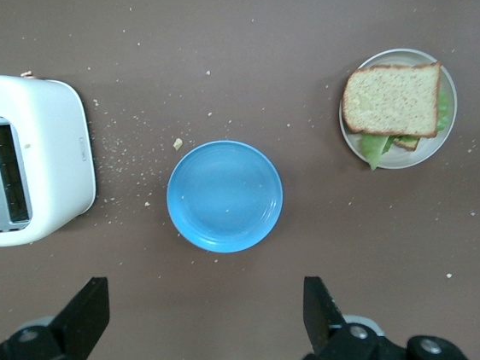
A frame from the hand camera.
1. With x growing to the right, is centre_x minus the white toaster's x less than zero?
no
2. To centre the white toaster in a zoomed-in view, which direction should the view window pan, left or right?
left
